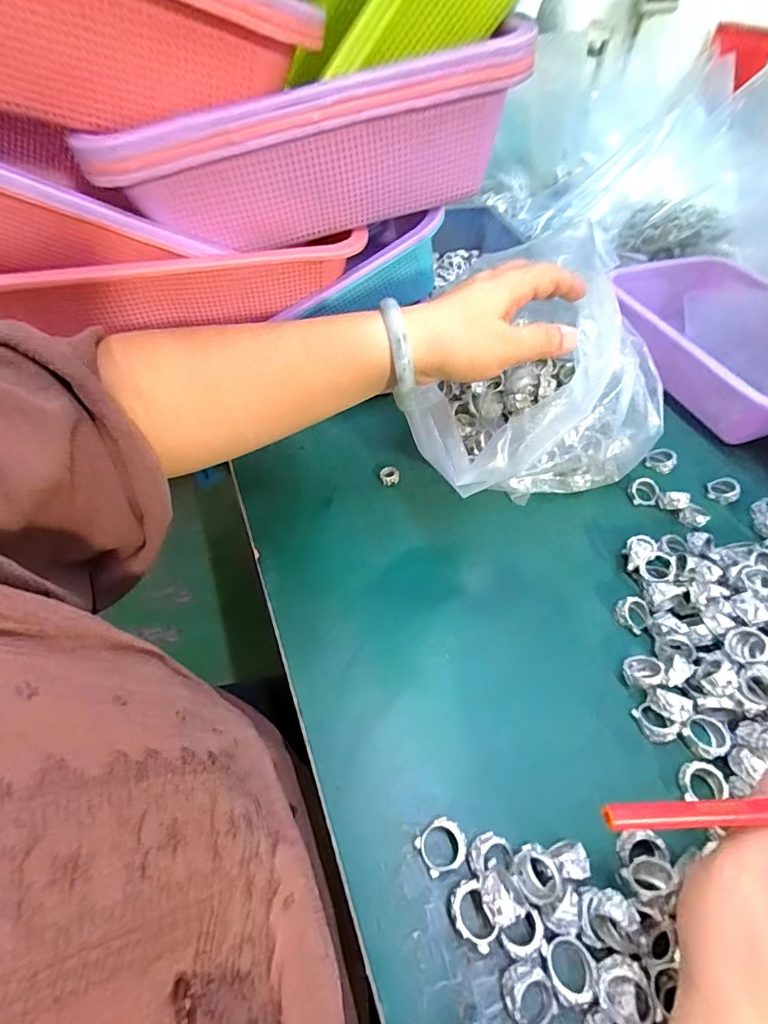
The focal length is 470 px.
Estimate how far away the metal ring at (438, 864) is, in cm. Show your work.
Endpoints: (432, 821), (457, 870)
Real span: about 3.0 cm
Span in the image = sqrt((457 - 432)^2 + (870 - 821)^2) = 55 px
Distance = focal length * real span / span in the image = 470 * 3.0 / 55 = 25.6 cm
